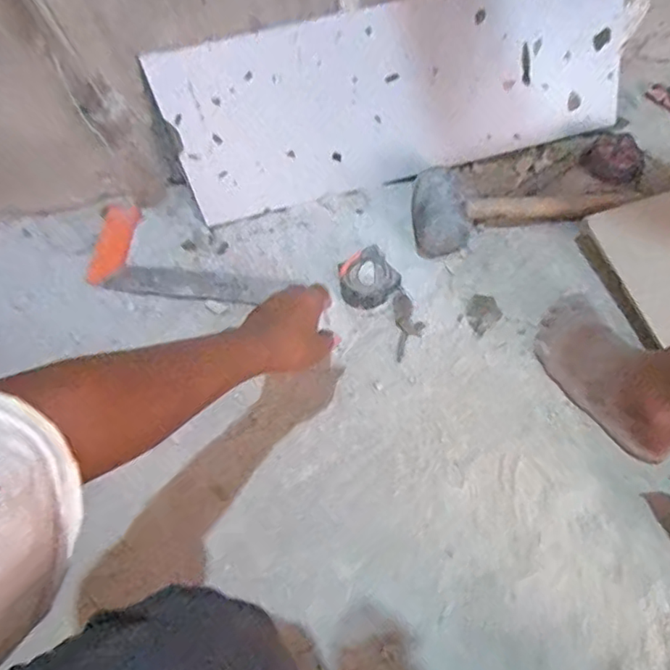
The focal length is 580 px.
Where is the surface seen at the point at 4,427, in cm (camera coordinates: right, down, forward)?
(-15.8, 4.6, 29.7)

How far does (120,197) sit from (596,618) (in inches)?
32.38

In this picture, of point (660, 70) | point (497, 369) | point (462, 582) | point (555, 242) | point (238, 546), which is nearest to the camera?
point (462, 582)

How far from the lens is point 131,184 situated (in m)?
0.881

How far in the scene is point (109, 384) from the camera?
387 mm

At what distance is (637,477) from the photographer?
0.585 metres

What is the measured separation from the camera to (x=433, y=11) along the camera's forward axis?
0.723 metres

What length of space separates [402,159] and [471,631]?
60.2 cm

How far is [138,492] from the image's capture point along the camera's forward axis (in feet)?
2.163

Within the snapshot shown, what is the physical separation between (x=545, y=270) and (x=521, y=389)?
181 millimetres

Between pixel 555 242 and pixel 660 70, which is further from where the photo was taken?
pixel 660 70

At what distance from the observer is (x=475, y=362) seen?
0.695m

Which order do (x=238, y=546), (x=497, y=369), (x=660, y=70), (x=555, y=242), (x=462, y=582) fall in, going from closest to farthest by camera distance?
(x=462, y=582) < (x=238, y=546) < (x=497, y=369) < (x=555, y=242) < (x=660, y=70)

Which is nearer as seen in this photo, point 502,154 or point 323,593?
point 323,593

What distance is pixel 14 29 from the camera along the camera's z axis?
712mm

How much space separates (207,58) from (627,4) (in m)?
0.556

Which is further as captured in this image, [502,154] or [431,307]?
[502,154]

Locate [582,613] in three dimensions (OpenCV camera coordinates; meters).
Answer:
(0.244, 0.275, 0.530)

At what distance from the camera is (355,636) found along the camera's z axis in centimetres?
55.8

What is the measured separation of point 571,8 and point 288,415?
24.47 inches

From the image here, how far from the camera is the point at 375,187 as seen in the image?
82.5cm

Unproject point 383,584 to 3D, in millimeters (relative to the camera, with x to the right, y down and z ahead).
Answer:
(51, 260, 581)

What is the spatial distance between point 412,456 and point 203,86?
510mm
